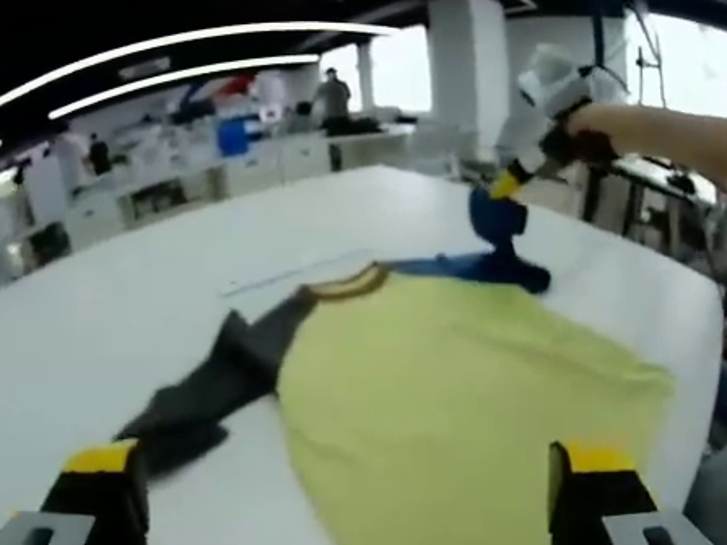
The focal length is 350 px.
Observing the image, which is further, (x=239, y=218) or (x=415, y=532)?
(x=239, y=218)

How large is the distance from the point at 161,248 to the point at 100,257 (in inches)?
8.04

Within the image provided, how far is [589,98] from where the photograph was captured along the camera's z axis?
271mm

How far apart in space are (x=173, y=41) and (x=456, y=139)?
4.009m

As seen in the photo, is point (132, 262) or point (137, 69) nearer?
point (132, 262)

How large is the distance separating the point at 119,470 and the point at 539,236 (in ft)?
2.248

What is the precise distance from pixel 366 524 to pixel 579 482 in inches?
6.68

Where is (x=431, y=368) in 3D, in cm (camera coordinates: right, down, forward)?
(6.5, 9.0, 31.5)

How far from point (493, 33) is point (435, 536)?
5.011m

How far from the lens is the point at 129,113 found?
4.612 m

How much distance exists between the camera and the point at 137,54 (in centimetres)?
391.4

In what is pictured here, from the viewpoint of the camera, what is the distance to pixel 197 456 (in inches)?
9.17

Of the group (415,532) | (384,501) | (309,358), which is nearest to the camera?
(415,532)

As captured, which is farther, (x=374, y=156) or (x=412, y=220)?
(x=374, y=156)

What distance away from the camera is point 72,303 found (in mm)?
485

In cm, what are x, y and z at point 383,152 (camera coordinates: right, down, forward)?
(18.8, -111.8, 308.3)

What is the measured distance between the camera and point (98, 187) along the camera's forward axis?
2.037 metres

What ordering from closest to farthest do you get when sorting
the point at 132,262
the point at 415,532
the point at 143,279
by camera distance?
the point at 415,532 < the point at 143,279 < the point at 132,262

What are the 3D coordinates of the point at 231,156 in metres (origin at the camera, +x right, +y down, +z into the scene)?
(-0.919, -0.835, 2.241)

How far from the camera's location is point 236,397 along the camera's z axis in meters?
0.287

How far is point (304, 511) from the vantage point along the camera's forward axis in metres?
0.194

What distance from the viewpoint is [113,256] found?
0.684 m

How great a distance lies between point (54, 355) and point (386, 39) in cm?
626.1
